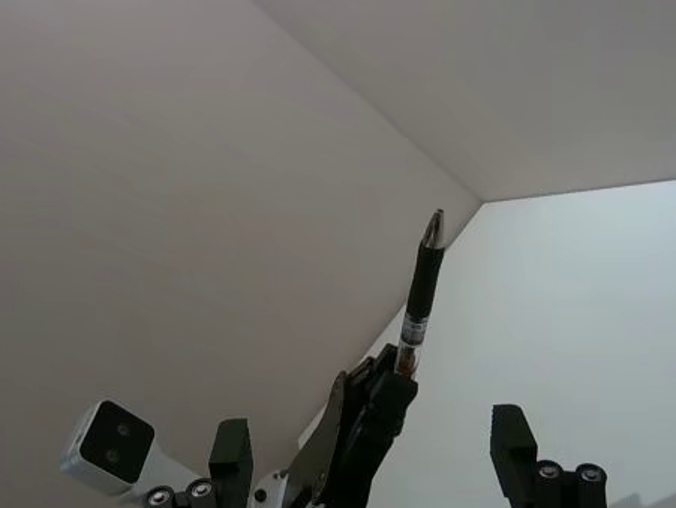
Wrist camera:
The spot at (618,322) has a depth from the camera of 48.4 cm.
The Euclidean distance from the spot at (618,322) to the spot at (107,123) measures 65.5 cm.
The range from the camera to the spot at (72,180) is 77.5 cm.
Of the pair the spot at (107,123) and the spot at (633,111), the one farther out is the spot at (107,123).
